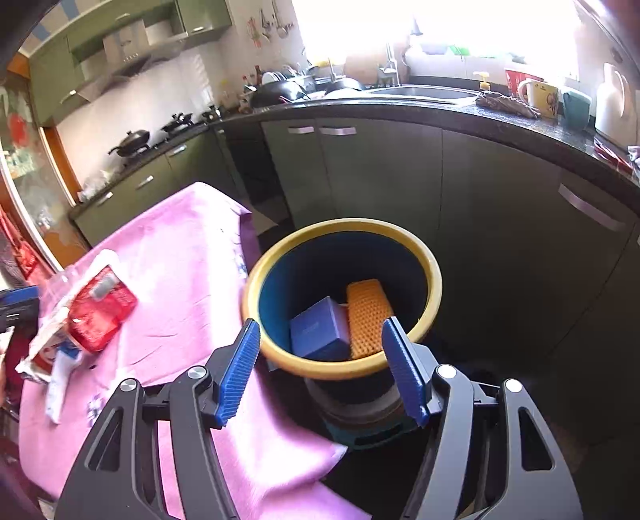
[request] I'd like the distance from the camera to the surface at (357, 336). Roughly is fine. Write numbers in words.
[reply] Thirty centimetres.
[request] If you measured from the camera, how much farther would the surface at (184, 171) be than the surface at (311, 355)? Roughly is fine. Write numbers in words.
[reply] One hundred twenty-two centimetres.
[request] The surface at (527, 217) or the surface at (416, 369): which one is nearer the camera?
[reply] The surface at (416, 369).
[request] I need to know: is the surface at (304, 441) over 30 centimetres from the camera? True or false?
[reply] False.
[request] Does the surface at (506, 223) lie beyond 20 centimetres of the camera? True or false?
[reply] True.
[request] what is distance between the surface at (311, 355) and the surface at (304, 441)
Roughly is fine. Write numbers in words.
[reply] Twelve centimetres.
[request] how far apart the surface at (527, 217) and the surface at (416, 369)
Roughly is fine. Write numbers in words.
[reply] Forty-two centimetres.
